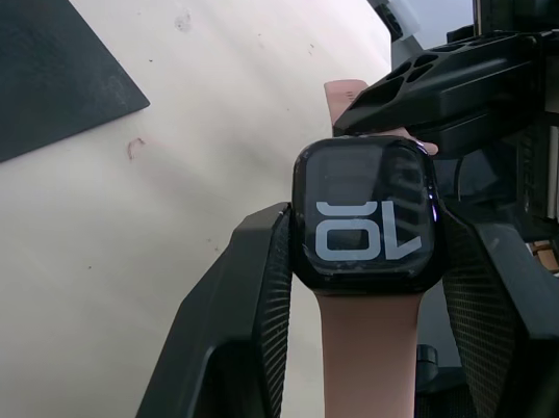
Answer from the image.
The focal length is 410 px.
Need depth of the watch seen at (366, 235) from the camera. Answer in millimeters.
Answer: 88mm
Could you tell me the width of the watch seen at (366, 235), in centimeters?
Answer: 3.2cm
